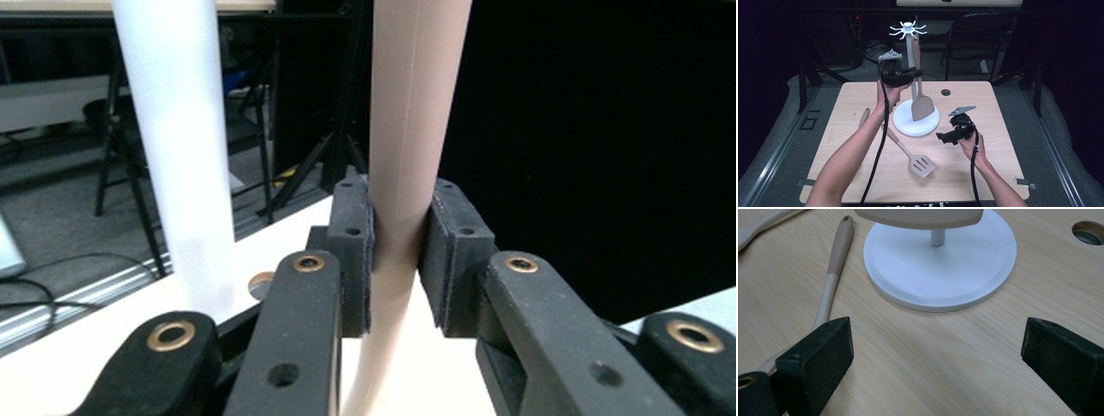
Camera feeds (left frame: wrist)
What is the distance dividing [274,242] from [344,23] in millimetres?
1056

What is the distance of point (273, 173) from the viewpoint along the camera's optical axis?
155.6 cm

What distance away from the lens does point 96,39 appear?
60.76 inches

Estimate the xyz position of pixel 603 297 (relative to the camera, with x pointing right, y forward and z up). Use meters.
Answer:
(0.721, 1.147, -0.273)

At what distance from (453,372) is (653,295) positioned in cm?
96.6

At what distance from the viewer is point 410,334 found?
0.434m

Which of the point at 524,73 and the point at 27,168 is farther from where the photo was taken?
the point at 27,168

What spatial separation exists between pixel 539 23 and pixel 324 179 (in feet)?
3.221

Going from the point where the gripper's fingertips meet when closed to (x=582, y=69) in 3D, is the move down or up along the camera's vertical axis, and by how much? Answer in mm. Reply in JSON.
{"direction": "up", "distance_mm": 363}

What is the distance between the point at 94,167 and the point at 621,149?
6.266ft

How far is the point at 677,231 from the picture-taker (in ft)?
3.163

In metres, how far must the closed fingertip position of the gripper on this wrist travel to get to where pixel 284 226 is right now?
0.454

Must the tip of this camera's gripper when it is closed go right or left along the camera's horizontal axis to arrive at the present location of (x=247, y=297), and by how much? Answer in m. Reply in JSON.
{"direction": "left", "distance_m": 0.150}

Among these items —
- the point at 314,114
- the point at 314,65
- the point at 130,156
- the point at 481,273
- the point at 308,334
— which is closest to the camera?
the point at 308,334

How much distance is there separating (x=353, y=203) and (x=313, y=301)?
1.44 inches

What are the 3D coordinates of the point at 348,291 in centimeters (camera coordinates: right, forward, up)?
(-0.4, 8.4, -1.9)

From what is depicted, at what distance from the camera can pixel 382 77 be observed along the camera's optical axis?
74 mm

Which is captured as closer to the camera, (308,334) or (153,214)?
(308,334)

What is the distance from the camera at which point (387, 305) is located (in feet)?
0.369

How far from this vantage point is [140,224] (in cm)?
136.4

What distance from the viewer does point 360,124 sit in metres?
1.544

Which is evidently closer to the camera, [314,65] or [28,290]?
[28,290]

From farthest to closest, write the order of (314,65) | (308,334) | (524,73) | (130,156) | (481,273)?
(314,65)
(524,73)
(130,156)
(481,273)
(308,334)

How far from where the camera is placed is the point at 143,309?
0.399 metres

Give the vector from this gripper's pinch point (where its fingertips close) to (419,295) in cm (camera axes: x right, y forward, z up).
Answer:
(5.6, 37.3, -11.0)

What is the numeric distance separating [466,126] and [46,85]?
1.435 meters

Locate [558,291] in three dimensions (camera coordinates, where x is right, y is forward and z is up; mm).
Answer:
(34, 67, -15)
